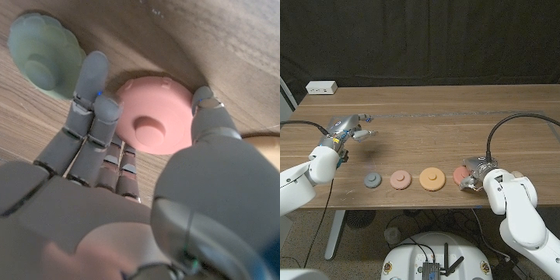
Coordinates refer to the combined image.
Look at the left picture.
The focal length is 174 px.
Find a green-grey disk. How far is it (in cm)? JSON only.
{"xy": [46, 53], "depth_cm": 12.3}
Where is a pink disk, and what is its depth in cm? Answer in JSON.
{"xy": [155, 123], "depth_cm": 13.2}
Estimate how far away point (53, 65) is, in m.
0.13
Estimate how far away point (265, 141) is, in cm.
14.4
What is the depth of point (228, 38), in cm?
10.3
